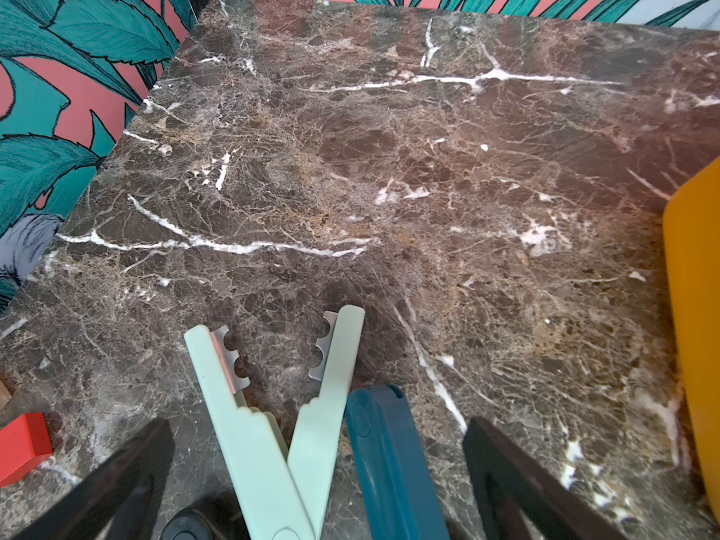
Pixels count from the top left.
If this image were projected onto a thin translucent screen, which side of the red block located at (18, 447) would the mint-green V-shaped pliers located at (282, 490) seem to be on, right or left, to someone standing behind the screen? left
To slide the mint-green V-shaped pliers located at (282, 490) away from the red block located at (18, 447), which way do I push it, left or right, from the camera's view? right
